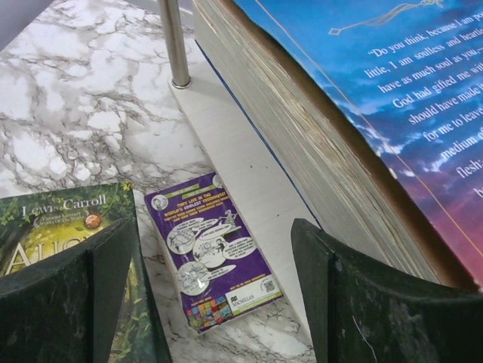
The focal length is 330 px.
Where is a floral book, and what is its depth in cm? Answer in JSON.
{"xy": [38, 223], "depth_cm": 33.2}
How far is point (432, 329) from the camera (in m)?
0.052
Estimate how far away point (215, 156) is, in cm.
44.5
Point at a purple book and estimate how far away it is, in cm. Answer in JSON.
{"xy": [224, 279], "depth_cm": 42.2}
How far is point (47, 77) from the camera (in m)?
0.579
